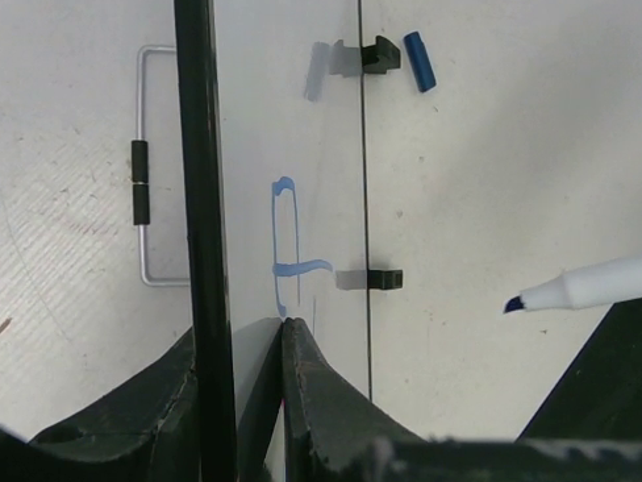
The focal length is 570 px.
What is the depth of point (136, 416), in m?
0.08
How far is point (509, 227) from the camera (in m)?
0.43
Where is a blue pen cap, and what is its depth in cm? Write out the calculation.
Pixel: (416, 49)
Opposite edges: (410, 33), (428, 89)
Span in pixels = √((428 - 410)² + (89 - 33)²) = 59 px
Actual span ≈ 4.1 cm
Depth = focal length · actual span / span in pixels = 570 · 4.1 / 59 = 39.6 cm
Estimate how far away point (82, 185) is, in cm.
35.5
